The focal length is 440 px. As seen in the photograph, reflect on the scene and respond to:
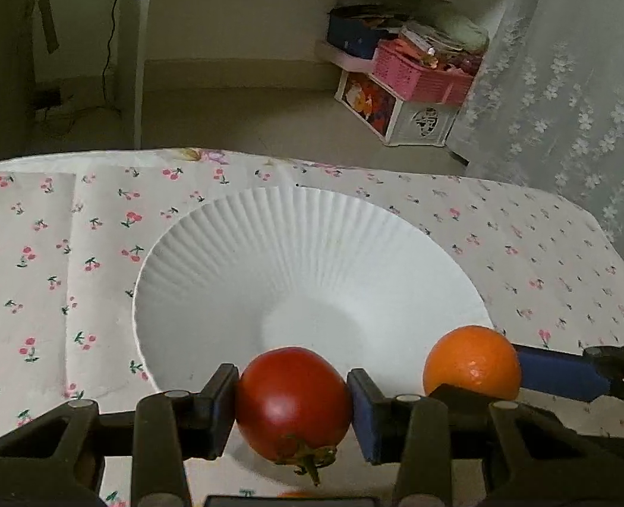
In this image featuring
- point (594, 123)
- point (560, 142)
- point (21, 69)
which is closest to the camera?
point (21, 69)

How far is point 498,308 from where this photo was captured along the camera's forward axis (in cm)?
34.4

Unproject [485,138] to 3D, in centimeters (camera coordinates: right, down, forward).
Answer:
(46.2, -31.0, 109.0)

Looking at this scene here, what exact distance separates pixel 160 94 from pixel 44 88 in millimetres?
345

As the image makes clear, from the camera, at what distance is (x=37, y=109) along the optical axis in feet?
3.048

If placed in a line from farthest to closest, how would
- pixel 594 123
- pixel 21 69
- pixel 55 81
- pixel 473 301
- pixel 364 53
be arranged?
pixel 364 53, pixel 55 81, pixel 594 123, pixel 21 69, pixel 473 301

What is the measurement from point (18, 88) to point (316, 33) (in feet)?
3.069

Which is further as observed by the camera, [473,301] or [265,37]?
[265,37]

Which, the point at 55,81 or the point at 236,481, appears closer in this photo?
the point at 236,481

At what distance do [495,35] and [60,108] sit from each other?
3.776 ft

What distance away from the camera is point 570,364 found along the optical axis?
148 mm

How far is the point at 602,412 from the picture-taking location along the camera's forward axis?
282mm

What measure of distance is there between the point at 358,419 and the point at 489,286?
27.7cm

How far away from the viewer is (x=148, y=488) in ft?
0.205

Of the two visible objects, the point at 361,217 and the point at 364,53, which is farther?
the point at 364,53

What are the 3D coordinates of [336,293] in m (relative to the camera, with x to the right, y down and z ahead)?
(0.016, 0.026, 0.295)

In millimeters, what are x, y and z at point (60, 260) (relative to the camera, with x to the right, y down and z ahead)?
(-172, 3, 269)

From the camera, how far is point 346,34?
122.5cm

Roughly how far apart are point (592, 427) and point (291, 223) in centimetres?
27.6

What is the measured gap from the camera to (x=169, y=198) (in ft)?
1.103

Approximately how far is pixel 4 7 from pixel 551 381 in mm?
738

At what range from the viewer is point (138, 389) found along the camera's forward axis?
221 mm

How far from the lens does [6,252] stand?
0.259 meters
